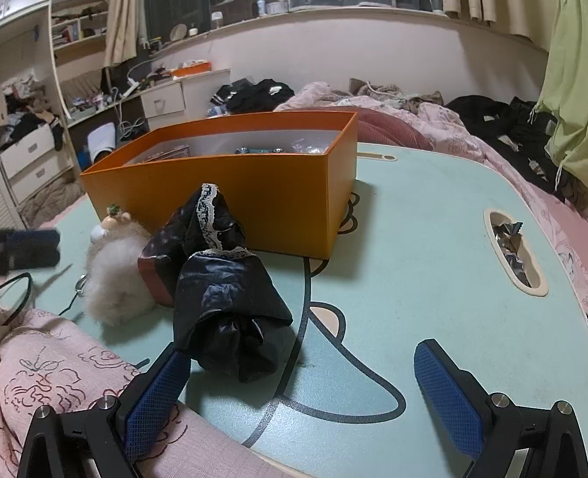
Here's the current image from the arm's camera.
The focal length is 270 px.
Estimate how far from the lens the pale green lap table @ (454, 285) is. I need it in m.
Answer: Depth: 0.139 m.
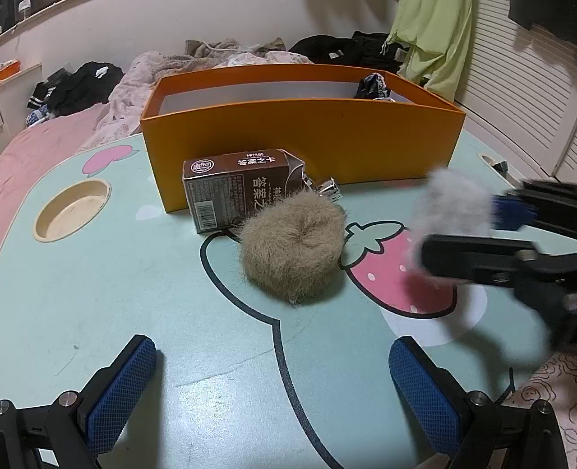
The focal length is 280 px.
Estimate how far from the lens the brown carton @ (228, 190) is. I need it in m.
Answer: Depth: 0.146 m.
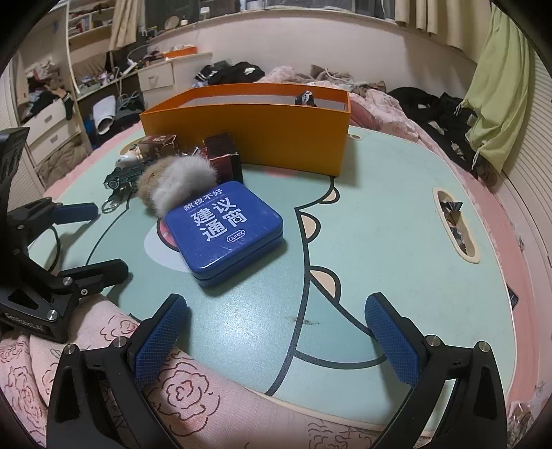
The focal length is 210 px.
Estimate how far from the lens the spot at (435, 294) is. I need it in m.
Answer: Depth: 0.113 m.
